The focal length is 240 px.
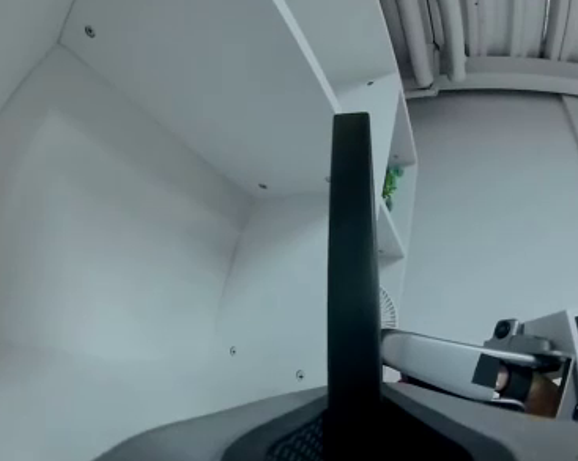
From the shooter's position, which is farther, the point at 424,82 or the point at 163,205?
the point at 424,82

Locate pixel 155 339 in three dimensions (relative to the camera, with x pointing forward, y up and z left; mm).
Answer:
(320, -144, 199)

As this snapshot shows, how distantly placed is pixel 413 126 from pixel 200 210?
115.5 cm

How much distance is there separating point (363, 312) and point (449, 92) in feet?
5.106

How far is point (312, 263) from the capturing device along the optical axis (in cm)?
33.9

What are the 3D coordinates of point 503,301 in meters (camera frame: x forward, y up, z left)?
(0.552, -0.226, -0.703)

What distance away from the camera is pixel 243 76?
225mm

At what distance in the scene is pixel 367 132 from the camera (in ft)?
0.355

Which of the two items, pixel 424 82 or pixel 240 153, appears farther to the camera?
pixel 424 82

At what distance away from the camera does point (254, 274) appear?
1.295 feet

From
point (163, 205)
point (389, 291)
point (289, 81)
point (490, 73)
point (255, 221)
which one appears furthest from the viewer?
point (490, 73)

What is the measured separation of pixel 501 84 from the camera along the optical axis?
0.846 meters

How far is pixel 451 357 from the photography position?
3.93 inches

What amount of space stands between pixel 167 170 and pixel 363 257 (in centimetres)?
34.4

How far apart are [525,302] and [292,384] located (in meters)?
0.809

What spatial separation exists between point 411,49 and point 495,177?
662 mm

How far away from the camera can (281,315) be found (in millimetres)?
334

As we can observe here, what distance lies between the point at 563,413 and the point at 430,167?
1.076 metres

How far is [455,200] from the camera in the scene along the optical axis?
0.800m

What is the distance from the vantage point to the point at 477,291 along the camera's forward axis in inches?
24.27

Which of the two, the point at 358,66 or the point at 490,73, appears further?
the point at 490,73

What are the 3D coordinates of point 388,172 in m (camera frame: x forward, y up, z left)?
(0.487, 0.134, -0.208)

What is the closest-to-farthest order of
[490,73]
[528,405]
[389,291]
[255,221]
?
1. [528,405]
2. [255,221]
3. [389,291]
4. [490,73]
